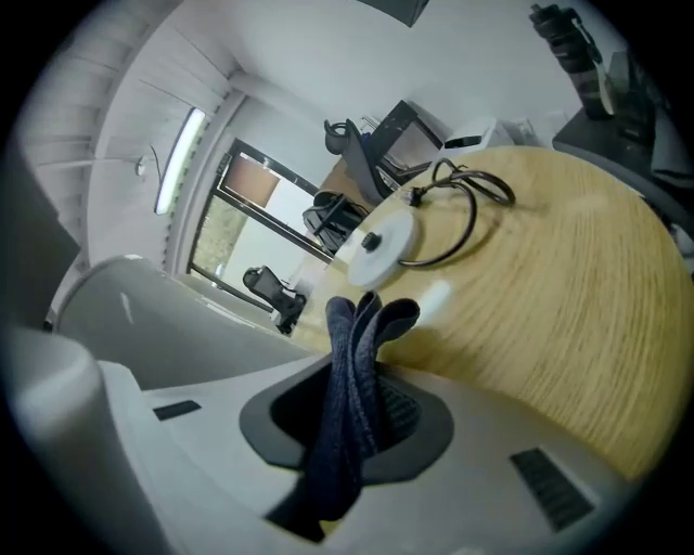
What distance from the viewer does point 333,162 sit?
6.126 ft

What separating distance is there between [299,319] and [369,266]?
306 mm

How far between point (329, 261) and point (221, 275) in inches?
82.18

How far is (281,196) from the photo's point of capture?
2239 mm

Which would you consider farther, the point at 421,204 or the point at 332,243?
the point at 332,243

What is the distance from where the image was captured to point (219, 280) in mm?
2649

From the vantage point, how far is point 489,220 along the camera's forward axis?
114 mm

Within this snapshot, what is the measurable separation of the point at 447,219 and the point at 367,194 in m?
0.956

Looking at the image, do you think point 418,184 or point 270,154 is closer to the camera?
point 418,184

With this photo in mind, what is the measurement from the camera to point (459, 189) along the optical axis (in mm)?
162

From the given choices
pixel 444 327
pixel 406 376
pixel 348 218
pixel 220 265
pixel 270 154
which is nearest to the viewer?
pixel 406 376

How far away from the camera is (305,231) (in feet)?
8.326

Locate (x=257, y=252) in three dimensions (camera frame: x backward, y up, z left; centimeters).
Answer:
(-253.9, 37.0, 156.5)

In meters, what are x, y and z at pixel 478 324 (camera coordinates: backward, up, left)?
(-0.088, -0.033, -0.084)

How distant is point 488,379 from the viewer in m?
0.066

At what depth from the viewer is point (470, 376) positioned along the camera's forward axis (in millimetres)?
75

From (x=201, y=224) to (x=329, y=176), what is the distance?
2.327m
